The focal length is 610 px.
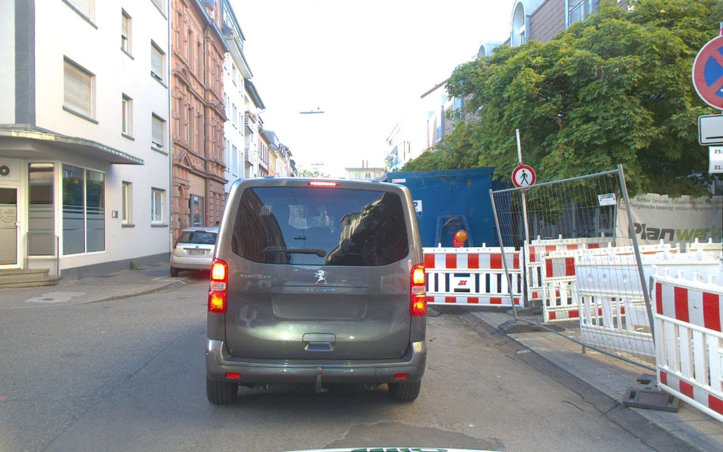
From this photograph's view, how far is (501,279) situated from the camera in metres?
12.6

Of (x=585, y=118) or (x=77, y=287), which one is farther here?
(x=77, y=287)

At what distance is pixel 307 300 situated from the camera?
4.78m

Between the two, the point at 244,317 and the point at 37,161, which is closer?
the point at 244,317

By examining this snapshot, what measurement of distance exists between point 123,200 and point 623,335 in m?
17.7

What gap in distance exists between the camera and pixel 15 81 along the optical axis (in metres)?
14.0

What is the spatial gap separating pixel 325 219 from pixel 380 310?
0.81 metres

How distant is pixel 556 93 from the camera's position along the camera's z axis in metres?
12.5

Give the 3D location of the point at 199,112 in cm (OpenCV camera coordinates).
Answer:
(-888, -555, 3208)

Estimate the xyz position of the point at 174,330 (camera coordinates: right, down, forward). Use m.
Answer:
(-2.75, 1.48, 8.67)

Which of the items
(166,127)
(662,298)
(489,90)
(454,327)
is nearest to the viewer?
(662,298)

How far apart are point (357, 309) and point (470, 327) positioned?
207 inches

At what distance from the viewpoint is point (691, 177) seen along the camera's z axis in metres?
11.6

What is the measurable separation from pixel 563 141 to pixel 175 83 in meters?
21.0

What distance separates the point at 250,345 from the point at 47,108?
1288 cm

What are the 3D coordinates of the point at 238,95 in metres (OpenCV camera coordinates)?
(-9.82, -9.19, 46.25)

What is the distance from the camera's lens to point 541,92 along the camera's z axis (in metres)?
12.0

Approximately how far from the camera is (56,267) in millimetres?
15535

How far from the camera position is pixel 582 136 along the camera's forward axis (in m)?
9.61

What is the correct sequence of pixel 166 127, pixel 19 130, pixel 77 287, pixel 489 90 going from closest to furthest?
pixel 489 90
pixel 19 130
pixel 77 287
pixel 166 127

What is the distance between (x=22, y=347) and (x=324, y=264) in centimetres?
511

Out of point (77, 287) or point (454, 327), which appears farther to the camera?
point (77, 287)

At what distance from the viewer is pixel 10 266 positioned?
1521 centimetres
